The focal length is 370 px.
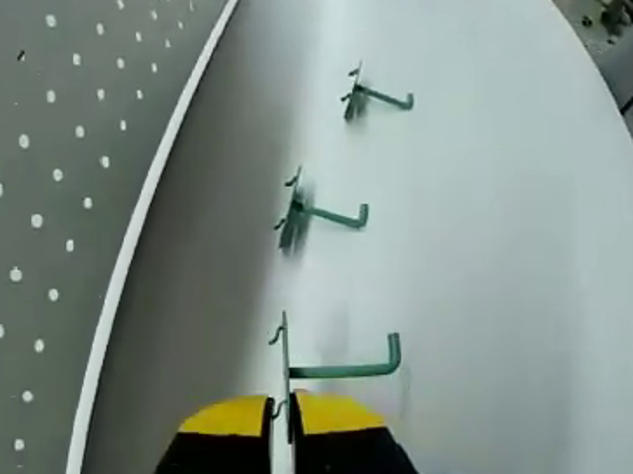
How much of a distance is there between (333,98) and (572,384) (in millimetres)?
228

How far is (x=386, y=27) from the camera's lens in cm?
27.0

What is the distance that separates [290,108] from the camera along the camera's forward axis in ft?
0.774

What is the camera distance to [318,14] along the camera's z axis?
0.938 ft

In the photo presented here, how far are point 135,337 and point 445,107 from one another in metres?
0.238

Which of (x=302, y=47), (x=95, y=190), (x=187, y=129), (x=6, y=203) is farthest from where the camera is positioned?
(x=302, y=47)

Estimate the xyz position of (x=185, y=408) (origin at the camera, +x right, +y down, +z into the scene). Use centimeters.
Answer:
(-6.3, 8.6, 16.0)

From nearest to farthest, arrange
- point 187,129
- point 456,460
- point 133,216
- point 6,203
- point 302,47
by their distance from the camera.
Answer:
point 6,203, point 456,460, point 133,216, point 187,129, point 302,47

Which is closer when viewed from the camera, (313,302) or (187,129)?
(313,302)

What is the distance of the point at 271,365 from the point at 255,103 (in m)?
0.172

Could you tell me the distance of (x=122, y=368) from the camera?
170 mm

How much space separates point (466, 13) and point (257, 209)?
26.8 centimetres

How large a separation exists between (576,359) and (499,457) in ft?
0.210

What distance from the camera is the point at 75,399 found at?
0.493ft

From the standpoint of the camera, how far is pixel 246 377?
166 millimetres

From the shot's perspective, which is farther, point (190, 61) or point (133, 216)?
point (190, 61)

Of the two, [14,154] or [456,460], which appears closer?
[14,154]

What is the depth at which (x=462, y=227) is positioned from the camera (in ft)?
0.620

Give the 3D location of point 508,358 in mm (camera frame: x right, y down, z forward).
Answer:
(96, 60, 157)

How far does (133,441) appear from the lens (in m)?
0.153

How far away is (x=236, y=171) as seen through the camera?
0.218 meters

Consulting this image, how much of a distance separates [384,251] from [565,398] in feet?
0.422

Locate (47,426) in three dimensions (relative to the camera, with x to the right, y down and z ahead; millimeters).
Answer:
(-127, 96, 127)
